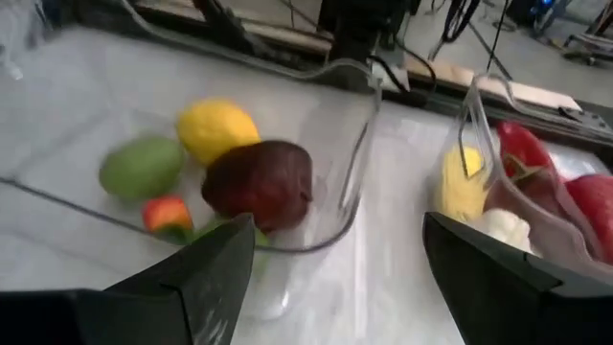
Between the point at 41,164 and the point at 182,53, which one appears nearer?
the point at 41,164

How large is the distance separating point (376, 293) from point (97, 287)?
0.191 meters

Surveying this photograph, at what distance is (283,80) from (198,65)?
0.372 feet

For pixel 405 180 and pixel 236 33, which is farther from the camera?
pixel 236 33

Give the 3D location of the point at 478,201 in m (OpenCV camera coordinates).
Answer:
(0.144, 0.023, 0.260)

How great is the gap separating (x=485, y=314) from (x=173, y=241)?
0.667 ft

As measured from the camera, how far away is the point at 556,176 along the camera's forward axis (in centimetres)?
25.0

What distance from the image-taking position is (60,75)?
0.345 meters

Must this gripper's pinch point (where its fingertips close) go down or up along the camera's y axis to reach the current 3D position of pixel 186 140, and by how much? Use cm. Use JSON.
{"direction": "up", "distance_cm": 4.7}

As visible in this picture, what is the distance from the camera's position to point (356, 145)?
355 mm

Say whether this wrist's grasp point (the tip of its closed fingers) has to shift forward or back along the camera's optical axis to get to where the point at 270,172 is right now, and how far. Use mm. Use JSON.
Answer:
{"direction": "forward", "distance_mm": 94}

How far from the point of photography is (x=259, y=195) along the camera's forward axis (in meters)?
0.199

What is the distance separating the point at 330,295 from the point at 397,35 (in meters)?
0.327

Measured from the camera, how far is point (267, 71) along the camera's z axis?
16.92 inches

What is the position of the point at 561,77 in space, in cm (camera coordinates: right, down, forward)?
(278.0, -106.0, 335.7)

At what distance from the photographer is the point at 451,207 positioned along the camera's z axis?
0.893ft

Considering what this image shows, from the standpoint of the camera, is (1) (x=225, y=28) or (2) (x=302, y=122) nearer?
(2) (x=302, y=122)

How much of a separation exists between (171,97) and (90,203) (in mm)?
160

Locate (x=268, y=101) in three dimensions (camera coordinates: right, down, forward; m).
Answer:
(-0.048, -0.090, 0.385)

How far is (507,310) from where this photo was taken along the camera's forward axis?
6.7 cm

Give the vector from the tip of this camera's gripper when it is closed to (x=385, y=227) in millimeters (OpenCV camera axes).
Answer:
(59, 29, 168)

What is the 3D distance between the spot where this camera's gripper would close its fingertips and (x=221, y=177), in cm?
12.3

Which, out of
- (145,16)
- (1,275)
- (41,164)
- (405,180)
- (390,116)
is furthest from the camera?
(145,16)

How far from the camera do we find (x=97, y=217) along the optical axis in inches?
8.97

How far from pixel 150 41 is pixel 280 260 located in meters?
0.378

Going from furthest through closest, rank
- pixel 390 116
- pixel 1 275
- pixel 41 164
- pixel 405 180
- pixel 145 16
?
pixel 145 16 → pixel 390 116 → pixel 405 180 → pixel 41 164 → pixel 1 275

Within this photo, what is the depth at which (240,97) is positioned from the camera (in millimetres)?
379
